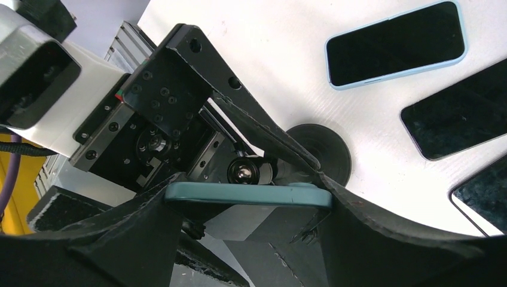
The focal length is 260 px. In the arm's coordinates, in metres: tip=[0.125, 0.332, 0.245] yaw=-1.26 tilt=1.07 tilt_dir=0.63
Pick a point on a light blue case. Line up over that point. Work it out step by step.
Light blue case: at (444, 64)
Spot straight below the gripper: (251, 176)
Error right in the picture ≈ 0.123 m
Error up in the picture ≈ 0.125 m
Picture right, in the arm's axes = (cos(yaw), sin(yaw)) = (cos(-1.26), sin(-1.26)) = (0.306, -0.952)
Picture up, in the arm's axes = (-sin(yaw), cos(yaw)) = (0.952, 0.306)
Move = error right × picture right + error up × picture up = 0.123 × (0.306, -0.952) + 0.125 × (0.952, 0.306) = (0.157, -0.079) m
Goal = tip + move = (0.125, 0.332) + (0.157, -0.079) = (0.282, 0.253) m
Distance to move = √(0.157² + (-0.079)²) = 0.176 m
Lined up before moving (within 0.02 m)? 0.176 ≥ 0.02, so no
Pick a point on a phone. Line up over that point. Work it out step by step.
Phone: at (411, 44)
Spot straight below the gripper: (251, 176)
Error right in the picture ≈ 0.092 m
Error up in the picture ≈ 0.156 m
Picture right, in the arm's axes = (cos(yaw), sin(yaw)) = (cos(-1.26), sin(-1.26)) = (0.306, -0.952)
Picture up, in the arm's axes = (-sin(yaw), cos(yaw)) = (0.952, 0.306)
Move = error right × picture right + error up × picture up = 0.092 × (0.306, -0.952) + 0.156 × (0.952, 0.306) = (0.177, -0.040) m
Goal = tip + move = (0.125, 0.332) + (0.177, -0.040) = (0.302, 0.292) m
Distance to move = √(0.177² + (-0.040)²) = 0.181 m
Lined up before moving (within 0.02 m)? 0.181 ≥ 0.02, so no
